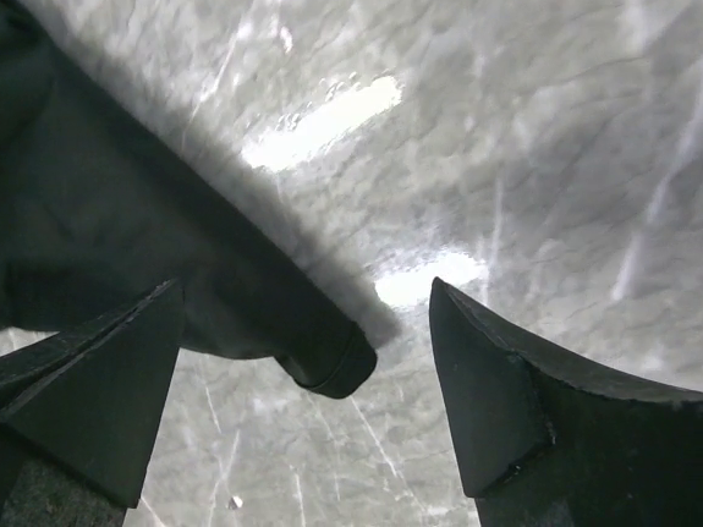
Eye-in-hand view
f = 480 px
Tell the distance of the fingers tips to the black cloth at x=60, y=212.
Distance from the claw tips to the black cloth at x=60, y=212 is estimated at 150 millimetres.
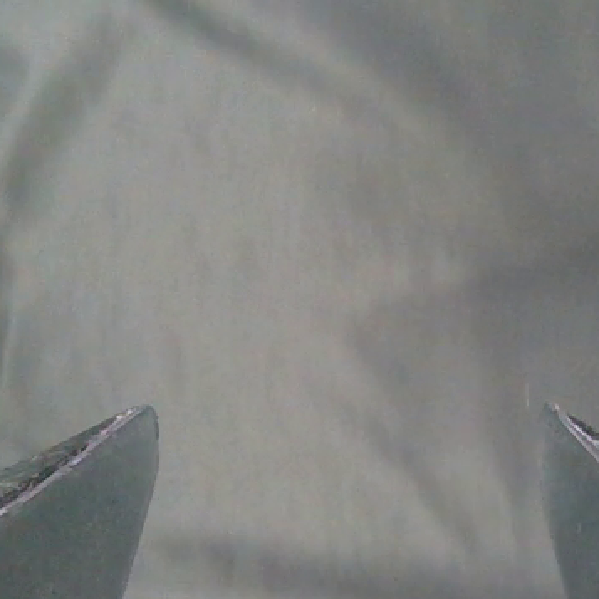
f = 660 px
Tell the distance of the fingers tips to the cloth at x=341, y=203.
Distance from the claw tips to the cloth at x=341, y=203 is estimated at 100 millimetres.
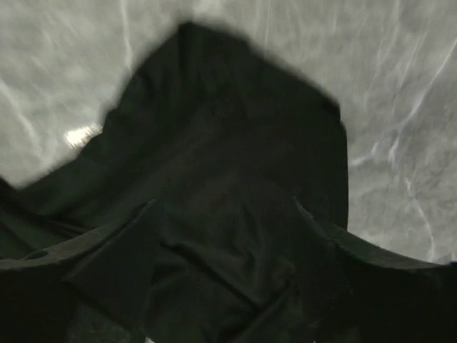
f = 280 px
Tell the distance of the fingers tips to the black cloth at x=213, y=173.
Distance from the claw tips to the black cloth at x=213, y=173 is estimated at 113 millimetres.
